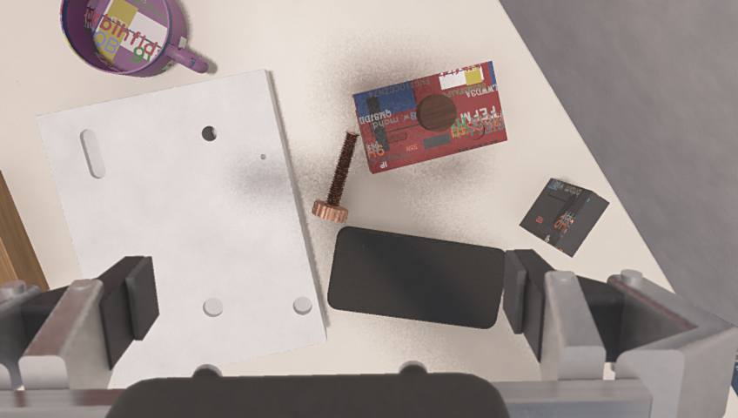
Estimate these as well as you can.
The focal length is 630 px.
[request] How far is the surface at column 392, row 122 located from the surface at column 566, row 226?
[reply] about 0.15 meters
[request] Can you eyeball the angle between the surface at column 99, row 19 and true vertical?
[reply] about 90 degrees
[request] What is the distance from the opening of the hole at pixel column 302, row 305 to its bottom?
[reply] about 0.01 meters
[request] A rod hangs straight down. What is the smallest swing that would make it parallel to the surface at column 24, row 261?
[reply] about 0 degrees
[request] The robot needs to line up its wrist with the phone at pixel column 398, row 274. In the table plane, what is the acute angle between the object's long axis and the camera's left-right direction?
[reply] about 10 degrees
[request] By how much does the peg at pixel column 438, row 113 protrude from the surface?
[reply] about 0.02 meters
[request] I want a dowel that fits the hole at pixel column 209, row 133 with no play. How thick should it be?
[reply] about 0.01 meters
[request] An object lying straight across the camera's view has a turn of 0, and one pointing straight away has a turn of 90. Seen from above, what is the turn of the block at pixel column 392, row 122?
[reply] about 14 degrees
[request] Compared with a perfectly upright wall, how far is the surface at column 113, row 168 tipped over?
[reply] about 90 degrees
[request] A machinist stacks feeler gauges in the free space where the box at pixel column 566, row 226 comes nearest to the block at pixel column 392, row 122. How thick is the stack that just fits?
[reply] about 0.06 meters
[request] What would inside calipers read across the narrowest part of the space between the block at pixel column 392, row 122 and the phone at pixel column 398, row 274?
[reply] about 0.05 meters
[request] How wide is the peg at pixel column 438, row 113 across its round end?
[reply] about 0.03 meters
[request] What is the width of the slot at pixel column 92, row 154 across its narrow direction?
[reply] about 0.01 meters
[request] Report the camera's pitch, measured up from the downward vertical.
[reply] about 11 degrees
